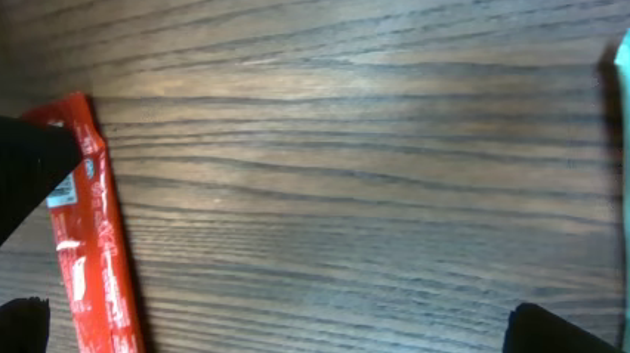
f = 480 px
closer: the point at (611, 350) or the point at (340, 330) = point at (611, 350)
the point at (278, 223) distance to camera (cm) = 16.8
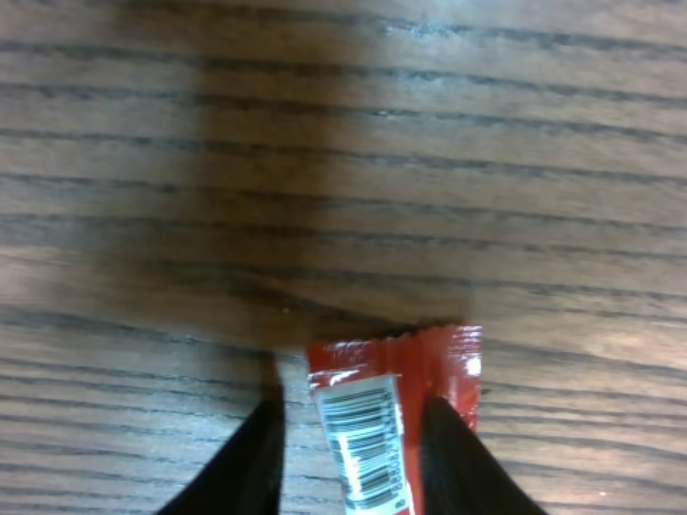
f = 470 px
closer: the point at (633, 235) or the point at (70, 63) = point at (70, 63)
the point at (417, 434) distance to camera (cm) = 7.8
